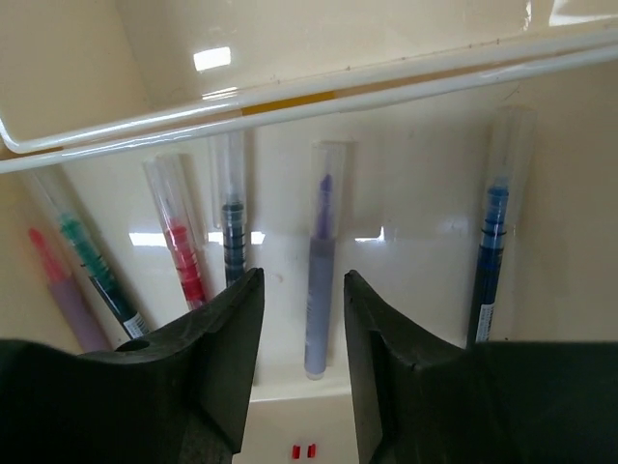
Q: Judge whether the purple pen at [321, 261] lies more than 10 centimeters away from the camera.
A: Yes
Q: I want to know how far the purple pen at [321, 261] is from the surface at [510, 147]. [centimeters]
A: 9.0 centimeters
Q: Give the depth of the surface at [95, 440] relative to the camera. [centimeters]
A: 4.4 centimeters
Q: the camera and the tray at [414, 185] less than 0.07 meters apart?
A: No
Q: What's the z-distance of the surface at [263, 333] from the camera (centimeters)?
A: 19.2 centimeters
